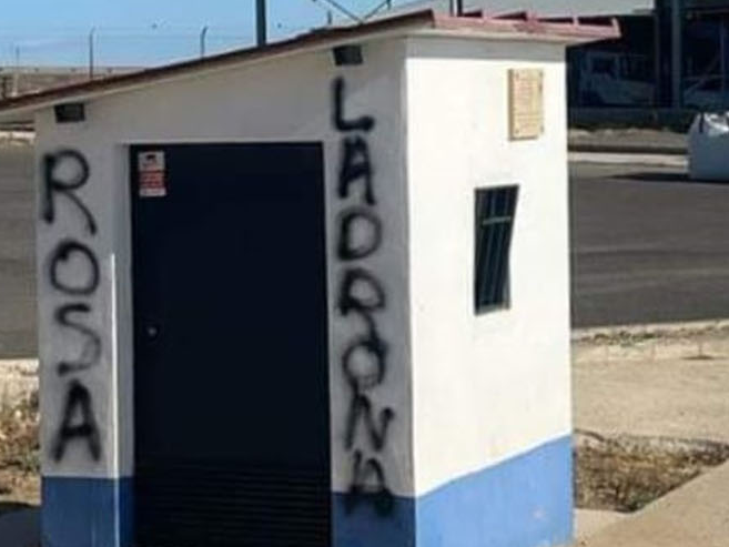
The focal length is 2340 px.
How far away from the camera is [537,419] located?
29.9ft

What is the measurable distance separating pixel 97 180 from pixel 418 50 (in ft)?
4.25

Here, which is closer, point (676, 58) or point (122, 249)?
point (122, 249)

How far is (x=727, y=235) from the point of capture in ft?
93.1

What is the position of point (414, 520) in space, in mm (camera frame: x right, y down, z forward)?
(171, 844, 7970)

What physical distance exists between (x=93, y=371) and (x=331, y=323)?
0.96 metres

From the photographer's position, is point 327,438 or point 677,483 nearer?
point 327,438

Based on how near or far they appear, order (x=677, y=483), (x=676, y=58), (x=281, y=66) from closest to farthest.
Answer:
1. (x=281, y=66)
2. (x=677, y=483)
3. (x=676, y=58)

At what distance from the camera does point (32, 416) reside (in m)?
12.4

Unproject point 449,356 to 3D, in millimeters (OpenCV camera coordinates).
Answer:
(300, 292, 8229)

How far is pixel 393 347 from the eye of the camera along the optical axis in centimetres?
799

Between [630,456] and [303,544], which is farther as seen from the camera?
[630,456]

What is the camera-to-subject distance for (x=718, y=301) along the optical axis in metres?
19.9

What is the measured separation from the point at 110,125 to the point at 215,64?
1.66 ft

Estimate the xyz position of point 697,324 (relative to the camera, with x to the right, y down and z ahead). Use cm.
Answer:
(240, 37, 1695)

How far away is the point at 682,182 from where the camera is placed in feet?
133

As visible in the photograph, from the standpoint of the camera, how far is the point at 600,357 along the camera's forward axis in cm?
1495

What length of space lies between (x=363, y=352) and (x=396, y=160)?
669mm

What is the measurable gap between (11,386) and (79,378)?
425cm

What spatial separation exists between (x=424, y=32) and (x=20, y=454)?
4.47 meters

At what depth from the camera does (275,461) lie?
8350 mm

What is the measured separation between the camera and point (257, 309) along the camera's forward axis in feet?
27.4

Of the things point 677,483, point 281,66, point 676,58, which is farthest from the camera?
point 676,58
